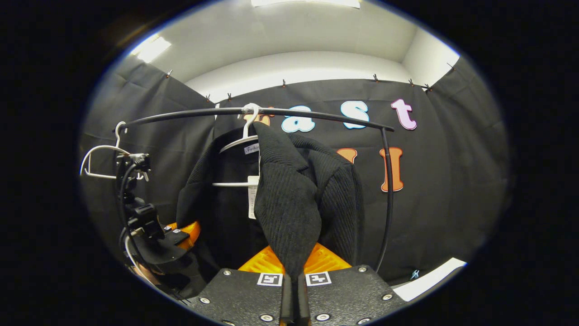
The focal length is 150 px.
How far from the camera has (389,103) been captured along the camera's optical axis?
0.741m

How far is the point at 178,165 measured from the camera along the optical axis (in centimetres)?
80.8

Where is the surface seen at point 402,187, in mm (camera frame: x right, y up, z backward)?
(685, -143, -678)

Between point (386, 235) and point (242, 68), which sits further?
point (242, 68)

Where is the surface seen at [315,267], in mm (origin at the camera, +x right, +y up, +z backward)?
(18, -80, -77)

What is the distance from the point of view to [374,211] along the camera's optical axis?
72.2 centimetres

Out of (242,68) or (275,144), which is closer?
(275,144)

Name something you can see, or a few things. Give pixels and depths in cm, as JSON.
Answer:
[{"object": "cardigan", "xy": [289, 203], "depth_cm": 12.2}]

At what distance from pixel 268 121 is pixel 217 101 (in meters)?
0.802

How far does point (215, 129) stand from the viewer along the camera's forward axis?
45.44 inches

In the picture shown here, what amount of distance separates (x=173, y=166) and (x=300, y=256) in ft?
3.515

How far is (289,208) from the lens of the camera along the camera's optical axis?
0.119m

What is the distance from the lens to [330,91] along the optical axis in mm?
904

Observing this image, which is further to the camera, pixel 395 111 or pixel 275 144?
pixel 395 111

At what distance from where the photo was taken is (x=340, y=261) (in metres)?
0.079

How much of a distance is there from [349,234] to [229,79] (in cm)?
224.8

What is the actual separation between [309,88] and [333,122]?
1.259 ft

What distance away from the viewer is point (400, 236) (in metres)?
0.627
